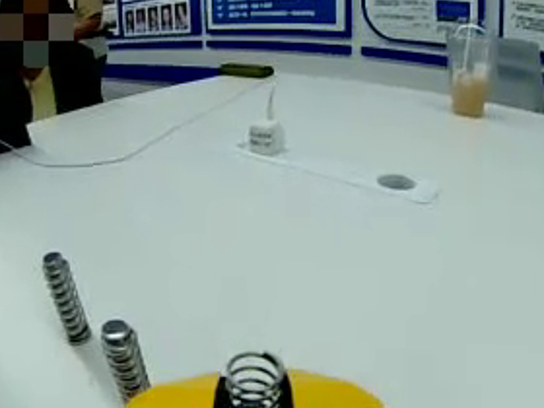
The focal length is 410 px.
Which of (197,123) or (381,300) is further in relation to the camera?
(197,123)

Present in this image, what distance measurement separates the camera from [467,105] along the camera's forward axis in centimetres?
68.5

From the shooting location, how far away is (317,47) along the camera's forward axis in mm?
2358

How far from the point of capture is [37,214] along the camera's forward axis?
0.362 m

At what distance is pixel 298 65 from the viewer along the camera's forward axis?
2503mm

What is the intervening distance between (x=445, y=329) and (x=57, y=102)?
3.472ft

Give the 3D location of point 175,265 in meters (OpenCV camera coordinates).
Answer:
(-0.070, 0.046, 0.293)

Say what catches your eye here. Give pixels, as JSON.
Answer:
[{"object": "spring", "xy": [249, 389]}]

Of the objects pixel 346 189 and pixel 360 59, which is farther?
pixel 360 59

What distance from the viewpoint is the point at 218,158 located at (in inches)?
19.72

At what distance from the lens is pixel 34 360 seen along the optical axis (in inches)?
7.71

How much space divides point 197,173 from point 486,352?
349 mm

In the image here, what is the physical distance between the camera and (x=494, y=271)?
27.4 cm

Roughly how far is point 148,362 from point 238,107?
1.975ft

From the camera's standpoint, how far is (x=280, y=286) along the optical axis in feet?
0.886

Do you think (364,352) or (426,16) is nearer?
(364,352)

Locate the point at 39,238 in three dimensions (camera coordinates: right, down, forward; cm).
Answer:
(-20.6, 3.3, 32.2)

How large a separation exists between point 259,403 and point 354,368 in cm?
11.4
